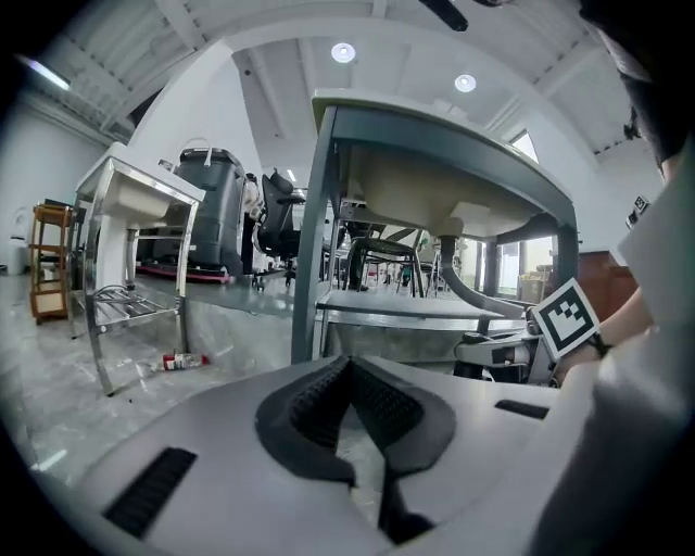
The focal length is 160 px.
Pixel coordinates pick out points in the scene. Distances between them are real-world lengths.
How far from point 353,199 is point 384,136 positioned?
353 millimetres

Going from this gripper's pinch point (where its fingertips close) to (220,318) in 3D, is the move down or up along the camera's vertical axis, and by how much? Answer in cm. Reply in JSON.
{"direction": "down", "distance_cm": 11.8}

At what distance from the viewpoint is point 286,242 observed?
3.822 ft

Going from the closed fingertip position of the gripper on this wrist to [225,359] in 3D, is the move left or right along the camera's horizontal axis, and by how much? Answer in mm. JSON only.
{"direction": "left", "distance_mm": 529}

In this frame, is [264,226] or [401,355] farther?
[264,226]

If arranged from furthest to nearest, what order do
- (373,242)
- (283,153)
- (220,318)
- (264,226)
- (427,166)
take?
(283,153) → (264,226) → (373,242) → (220,318) → (427,166)

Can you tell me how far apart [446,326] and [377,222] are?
0.53m

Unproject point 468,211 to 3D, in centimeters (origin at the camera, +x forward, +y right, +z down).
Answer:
(30.5, 27.5, -14.8)

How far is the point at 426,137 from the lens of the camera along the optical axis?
19.1 cm

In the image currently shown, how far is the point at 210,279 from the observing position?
0.94 meters

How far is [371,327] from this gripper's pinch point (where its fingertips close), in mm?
493

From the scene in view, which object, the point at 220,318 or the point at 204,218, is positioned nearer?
the point at 220,318

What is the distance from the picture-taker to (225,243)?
1076mm

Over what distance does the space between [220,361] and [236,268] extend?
0.97 metres

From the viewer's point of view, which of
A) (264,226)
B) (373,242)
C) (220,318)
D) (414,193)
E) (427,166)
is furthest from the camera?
(264,226)

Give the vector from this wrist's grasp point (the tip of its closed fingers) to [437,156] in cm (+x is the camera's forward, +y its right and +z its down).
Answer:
(8.3, 12.7, -23.2)

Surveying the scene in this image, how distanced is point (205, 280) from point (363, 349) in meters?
1.12

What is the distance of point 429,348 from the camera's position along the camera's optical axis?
582 mm

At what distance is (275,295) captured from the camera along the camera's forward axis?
0.93 metres

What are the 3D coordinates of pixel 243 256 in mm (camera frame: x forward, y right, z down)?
(2254, -1546, -306)

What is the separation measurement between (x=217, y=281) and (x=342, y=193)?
1.10 meters

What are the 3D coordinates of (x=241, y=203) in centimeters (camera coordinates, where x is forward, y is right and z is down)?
(128.6, -95.2, -67.2)

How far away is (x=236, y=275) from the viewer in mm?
1321

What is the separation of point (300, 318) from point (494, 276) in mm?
736

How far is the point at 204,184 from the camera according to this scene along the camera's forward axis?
2.891 feet

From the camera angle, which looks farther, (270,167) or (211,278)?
(270,167)

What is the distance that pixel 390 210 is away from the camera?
1.291 ft
